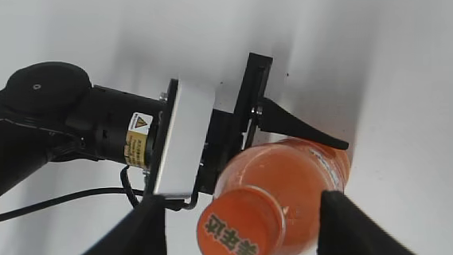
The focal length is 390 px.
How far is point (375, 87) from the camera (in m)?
0.396
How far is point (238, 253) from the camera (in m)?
0.171
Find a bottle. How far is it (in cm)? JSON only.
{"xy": [262, 217], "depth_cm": 17.6}
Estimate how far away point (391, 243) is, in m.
0.089
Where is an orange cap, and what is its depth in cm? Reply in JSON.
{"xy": [240, 225], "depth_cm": 17.2}
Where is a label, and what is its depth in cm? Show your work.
Pixel: (134, 151)
Endpoints: (133, 166), (141, 113)
Size in pixels = sqrt((141 - 133)**2 + (166 - 113)**2) = 54 px
Real size ~ 5.0 cm
Depth = focal length * real size / size in pixels = 390 * 5.0 / 54 = 36.1 cm
